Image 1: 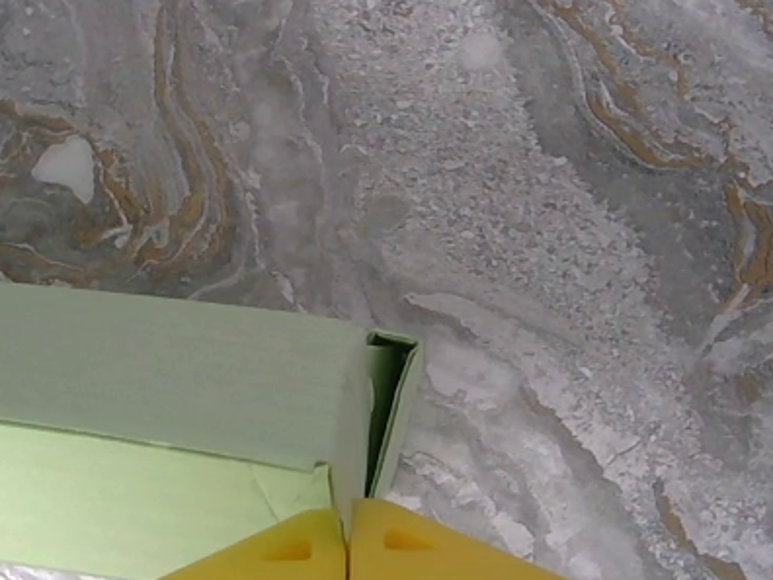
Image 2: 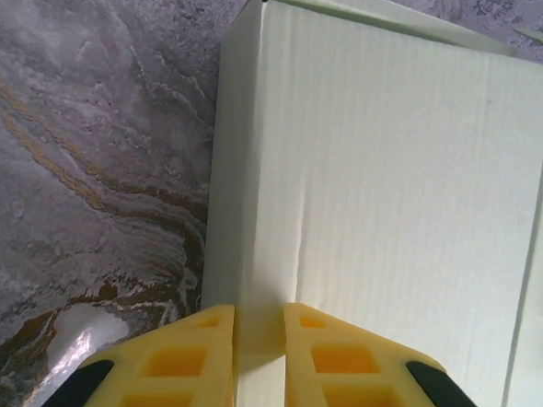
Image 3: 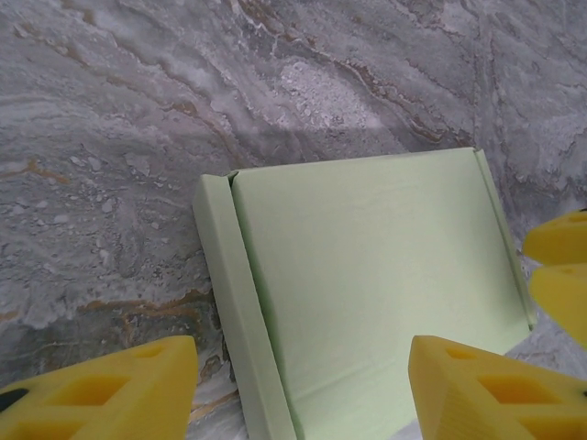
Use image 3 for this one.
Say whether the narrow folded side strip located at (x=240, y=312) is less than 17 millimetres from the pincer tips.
no
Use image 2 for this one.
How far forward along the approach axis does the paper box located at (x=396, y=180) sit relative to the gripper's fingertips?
27 millimetres
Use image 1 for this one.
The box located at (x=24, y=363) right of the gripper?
no
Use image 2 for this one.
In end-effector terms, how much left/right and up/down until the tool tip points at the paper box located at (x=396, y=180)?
right 40 millimetres and up 29 millimetres
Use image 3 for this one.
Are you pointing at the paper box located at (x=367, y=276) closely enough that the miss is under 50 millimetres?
yes
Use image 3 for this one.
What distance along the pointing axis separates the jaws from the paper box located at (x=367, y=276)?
46 millimetres
